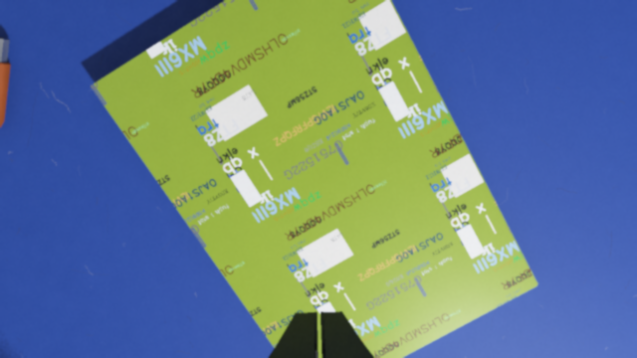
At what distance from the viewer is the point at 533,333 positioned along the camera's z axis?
30.3 centimetres

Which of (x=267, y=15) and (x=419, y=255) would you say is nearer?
(x=267, y=15)

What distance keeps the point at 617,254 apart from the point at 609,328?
0.166 feet

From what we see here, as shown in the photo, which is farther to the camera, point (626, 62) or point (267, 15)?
point (626, 62)

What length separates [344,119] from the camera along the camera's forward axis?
257mm

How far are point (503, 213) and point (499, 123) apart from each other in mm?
53

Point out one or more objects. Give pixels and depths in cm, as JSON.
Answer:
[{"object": "book", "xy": [320, 169], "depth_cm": 26.3}]

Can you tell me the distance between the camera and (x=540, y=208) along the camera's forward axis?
0.928 feet

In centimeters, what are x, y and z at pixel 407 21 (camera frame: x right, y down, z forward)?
(4.7, -8.4, 25.5)

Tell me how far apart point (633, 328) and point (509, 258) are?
0.343 ft

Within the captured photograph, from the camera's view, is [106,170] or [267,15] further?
[106,170]

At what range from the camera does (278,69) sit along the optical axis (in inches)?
9.80

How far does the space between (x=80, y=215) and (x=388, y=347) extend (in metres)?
0.197

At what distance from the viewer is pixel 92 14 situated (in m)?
0.248

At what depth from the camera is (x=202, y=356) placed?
29.8 centimetres

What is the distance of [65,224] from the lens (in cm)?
27.5

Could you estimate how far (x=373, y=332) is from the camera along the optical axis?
0.944 feet

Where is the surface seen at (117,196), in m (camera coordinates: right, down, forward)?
(-0.114, 0.010, 0.272)
